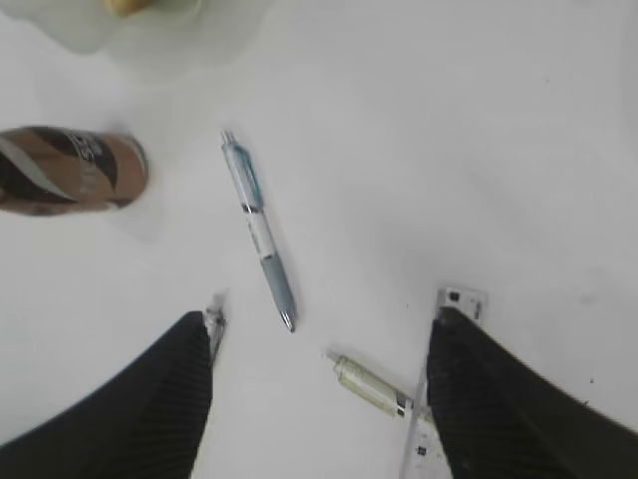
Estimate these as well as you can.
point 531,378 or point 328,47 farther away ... Point 328,47.
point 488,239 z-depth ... 0.30 m.
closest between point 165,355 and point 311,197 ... Point 165,355.
